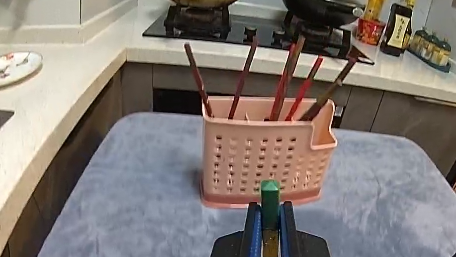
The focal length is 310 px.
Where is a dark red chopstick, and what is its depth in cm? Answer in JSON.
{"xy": [195, 71], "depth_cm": 37.0}
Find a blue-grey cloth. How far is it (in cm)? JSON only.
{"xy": [135, 221], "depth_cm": 37.3}
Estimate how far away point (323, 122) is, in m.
0.45
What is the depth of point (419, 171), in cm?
58.3
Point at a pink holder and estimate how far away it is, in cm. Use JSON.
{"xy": [245, 150], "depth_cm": 38.4}
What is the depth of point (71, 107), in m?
0.45
